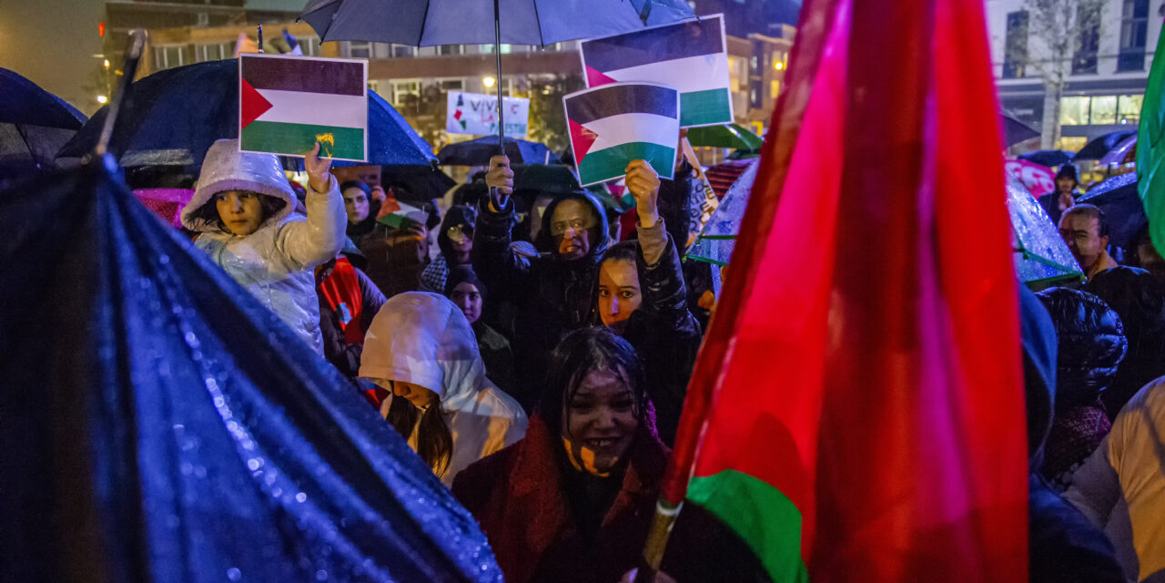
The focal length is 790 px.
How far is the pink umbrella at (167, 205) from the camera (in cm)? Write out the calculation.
Edge pixels: (133, 193), (193, 194)
Real span ≈ 35.3 cm
Apparent span = √((193 − 133)² + (194 − 193)²) = 60 px
Distance from the camera = focal length × real span / apparent span = 790 × 35.3 / 60 = 464.8 cm
